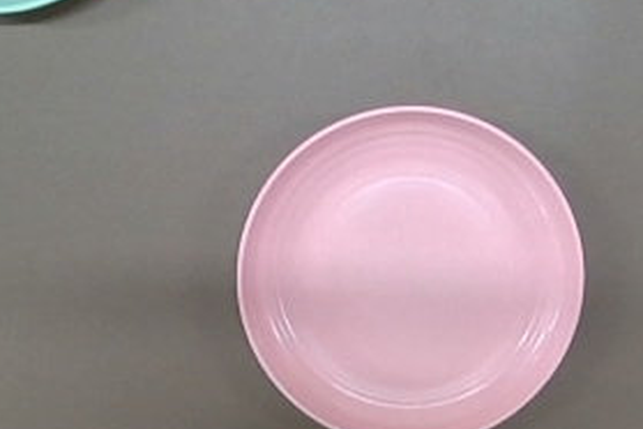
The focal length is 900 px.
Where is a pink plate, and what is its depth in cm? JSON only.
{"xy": [413, 275], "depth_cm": 53.0}
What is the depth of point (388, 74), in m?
0.503
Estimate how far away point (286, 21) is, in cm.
49.6
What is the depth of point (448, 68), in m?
0.502
